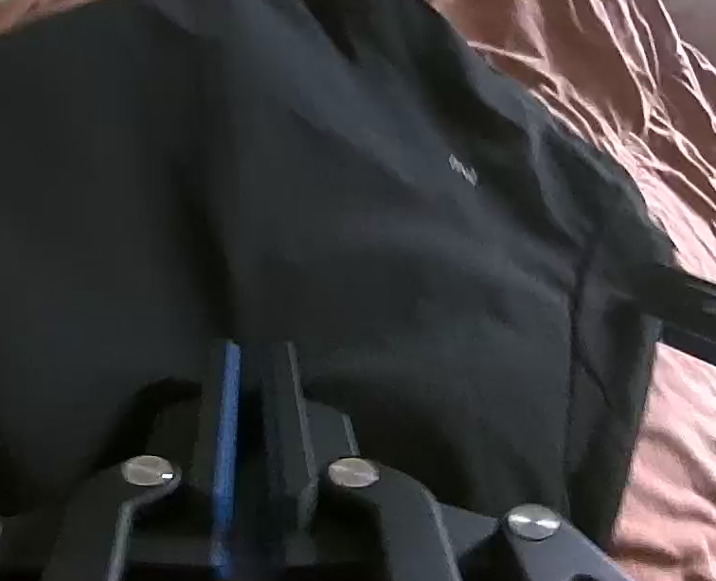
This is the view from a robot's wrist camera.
In this image, is the spot at (545, 394) over 8 cm away from the camera? (yes/no)
Answer: Yes
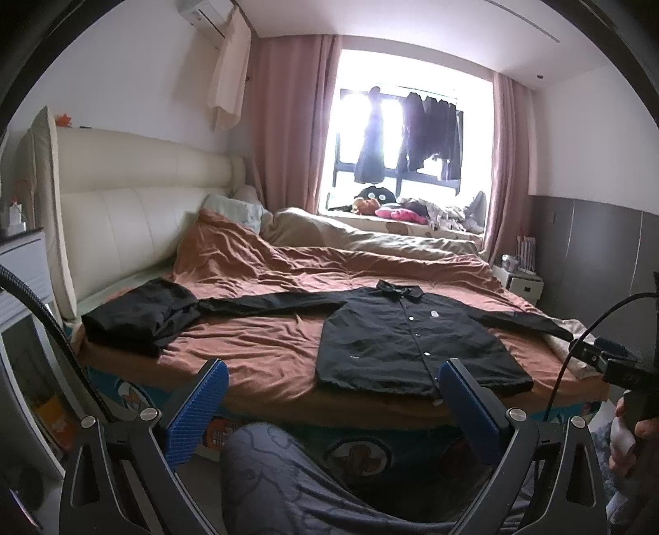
In this image, is the spot at (507, 257) over 110 cm away from the camera? (yes/no)
Answer: Yes
